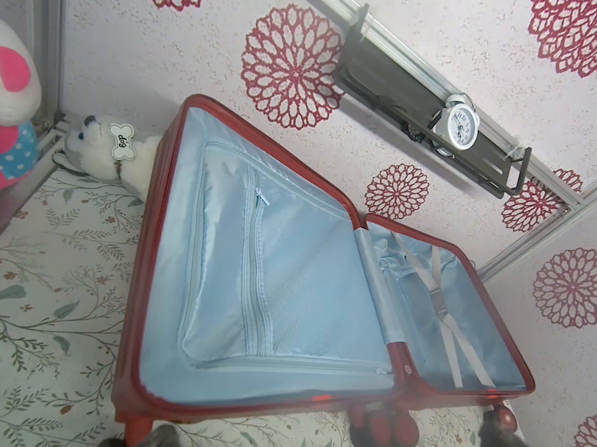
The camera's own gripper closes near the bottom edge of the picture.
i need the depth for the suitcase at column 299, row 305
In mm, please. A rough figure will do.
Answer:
Approx. 461 millimeters
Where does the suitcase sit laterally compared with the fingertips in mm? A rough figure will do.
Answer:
Left 57 millimeters
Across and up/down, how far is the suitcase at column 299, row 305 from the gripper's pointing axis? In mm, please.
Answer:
Left 57 millimeters; down 174 millimeters
